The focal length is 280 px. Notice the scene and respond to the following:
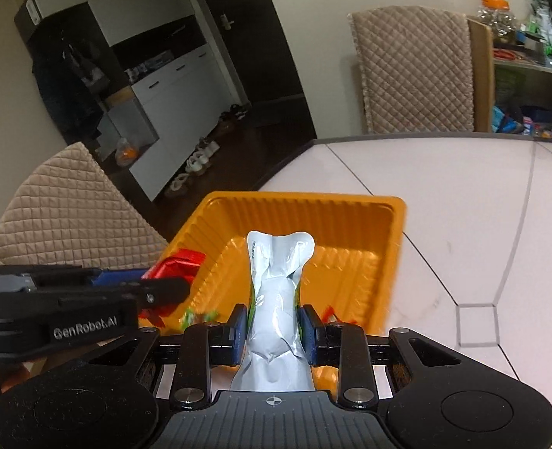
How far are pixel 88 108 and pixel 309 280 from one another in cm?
200.6

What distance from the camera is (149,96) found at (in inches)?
76.27

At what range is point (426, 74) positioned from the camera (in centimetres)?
84.0

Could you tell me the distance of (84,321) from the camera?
0.326 feet

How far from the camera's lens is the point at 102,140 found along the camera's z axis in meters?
1.857

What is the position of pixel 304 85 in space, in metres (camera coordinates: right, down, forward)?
(0.137, -0.674, 1.292)

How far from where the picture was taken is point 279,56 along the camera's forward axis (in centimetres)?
253.9

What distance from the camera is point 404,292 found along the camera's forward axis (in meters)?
0.285

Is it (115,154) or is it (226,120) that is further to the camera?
(226,120)

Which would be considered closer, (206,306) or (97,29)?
(206,306)

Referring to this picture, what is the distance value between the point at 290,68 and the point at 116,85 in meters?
1.656

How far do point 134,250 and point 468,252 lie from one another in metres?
0.898

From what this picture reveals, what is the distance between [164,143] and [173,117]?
0.251m

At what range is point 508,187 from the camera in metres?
0.329

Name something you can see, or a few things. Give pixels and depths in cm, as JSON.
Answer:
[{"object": "silver foil pouch", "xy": [276, 315], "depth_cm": 12.8}]

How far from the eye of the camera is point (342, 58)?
1.126 metres

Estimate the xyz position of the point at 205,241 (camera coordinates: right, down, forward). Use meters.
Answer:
(-0.098, 0.023, 0.394)

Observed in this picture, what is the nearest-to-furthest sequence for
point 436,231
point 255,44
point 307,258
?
point 307,258, point 436,231, point 255,44
